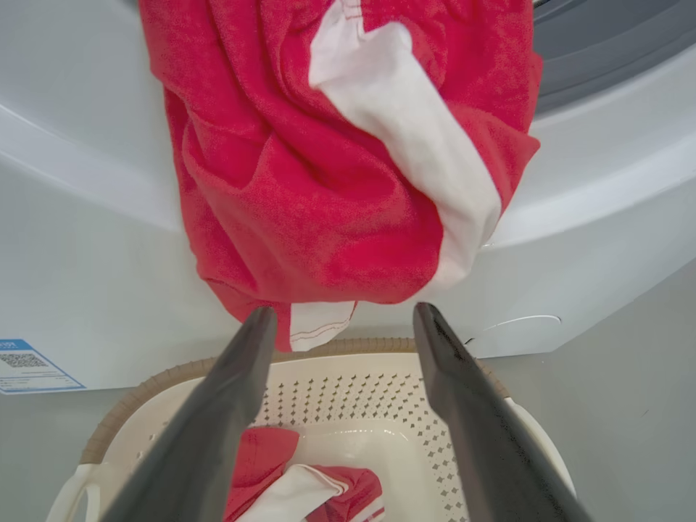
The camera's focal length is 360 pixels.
Prompt: Please determine how far apart the cream basket seen at (356, 385) and the spot at (157, 33) are. Use cm. Round it. Return JSON.
Response: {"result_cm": 26}

Prompt: What is the direct line distance between the spot at (530, 362) and the spot at (115, 473)? Use cm. Round it. Return JSON.
Response: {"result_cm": 42}

Prompt: Roughly how far is the spot at (72, 124) from the spot at (630, 238) in the actual scene? Use cm. Round it. Return JSON.
Response: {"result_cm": 32}

Prompt: If I'm looking through this camera, how far away is the cream basket seen at (356, 385)? Use cm. Round it. Return JSON.
Response: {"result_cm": 29}

Prompt: Does the gap between the lens and the spot at (630, 238) exceed 60 cm? Return JSON.
Response: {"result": false}

Prompt: Estimate how far from the lens the spot at (157, 33) is. Use cm. Round it. Return JSON.
Response: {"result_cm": 10}

